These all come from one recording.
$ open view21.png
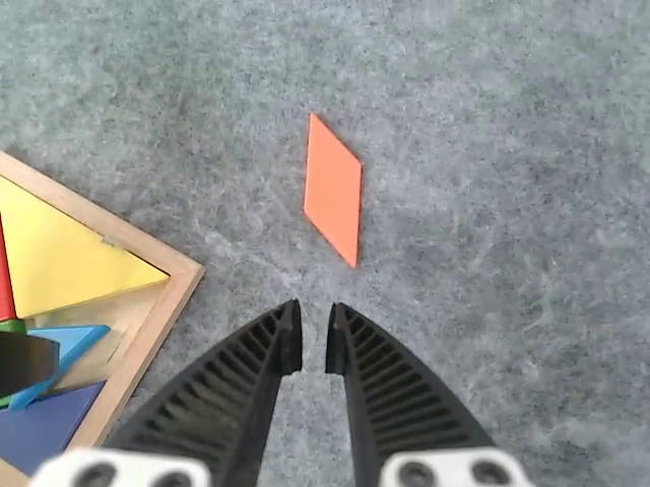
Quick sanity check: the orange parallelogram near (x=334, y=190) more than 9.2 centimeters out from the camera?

Yes.

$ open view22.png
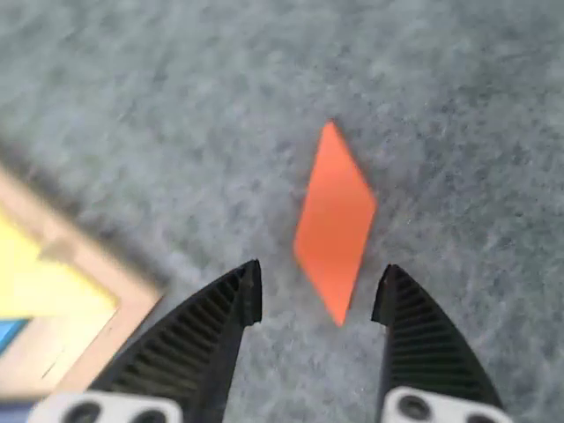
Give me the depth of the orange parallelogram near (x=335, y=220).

14.7 centimeters.

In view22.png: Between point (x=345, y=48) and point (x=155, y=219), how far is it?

9.7 centimeters.

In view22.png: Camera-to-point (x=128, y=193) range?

15.1 centimeters.

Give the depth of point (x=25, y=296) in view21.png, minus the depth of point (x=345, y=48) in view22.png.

5.4 centimeters.

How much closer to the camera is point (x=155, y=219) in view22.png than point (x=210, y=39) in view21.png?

8.1 centimeters.

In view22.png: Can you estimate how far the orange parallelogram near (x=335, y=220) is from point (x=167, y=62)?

8.6 centimeters.

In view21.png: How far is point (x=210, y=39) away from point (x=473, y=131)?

14.0 centimeters.

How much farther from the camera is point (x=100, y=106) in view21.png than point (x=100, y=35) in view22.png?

8.2 centimeters.

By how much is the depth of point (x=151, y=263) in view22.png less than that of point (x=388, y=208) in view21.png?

6.3 centimeters.

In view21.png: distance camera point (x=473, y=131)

22.2 centimeters.

